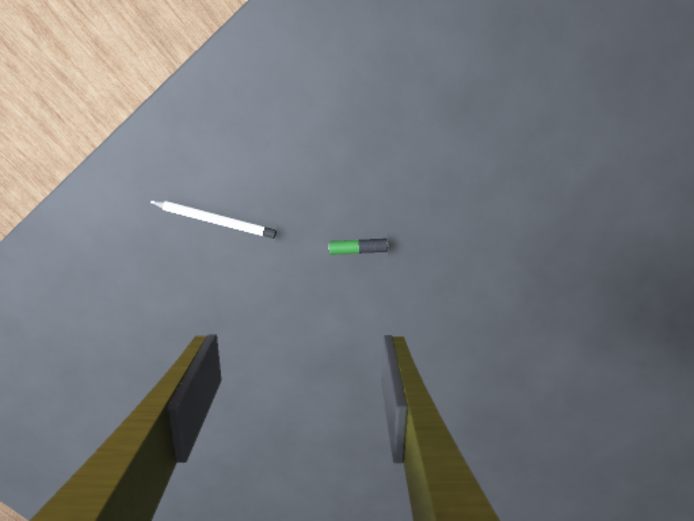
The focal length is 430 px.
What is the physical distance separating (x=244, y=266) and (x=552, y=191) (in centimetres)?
24.0

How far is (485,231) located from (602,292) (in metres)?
0.112

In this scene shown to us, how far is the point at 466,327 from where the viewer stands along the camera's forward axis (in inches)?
14.14

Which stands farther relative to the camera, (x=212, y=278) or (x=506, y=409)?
(x=506, y=409)

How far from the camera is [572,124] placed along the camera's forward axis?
30.1 cm

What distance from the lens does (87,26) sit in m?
1.037

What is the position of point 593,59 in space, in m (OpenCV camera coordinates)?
(0.163, -0.134, 0.286)

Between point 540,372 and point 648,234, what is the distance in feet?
0.461

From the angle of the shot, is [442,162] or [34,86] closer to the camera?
[442,162]

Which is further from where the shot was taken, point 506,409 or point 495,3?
point 506,409

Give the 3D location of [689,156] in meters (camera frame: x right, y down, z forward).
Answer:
(0.245, -0.074, 0.309)

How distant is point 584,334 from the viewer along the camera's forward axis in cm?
36.1

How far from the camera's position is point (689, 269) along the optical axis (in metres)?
0.340

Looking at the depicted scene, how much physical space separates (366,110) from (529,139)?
0.117 m

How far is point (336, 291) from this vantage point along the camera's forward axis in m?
0.348

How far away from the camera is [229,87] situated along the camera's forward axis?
293mm

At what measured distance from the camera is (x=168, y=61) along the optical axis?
1.064m
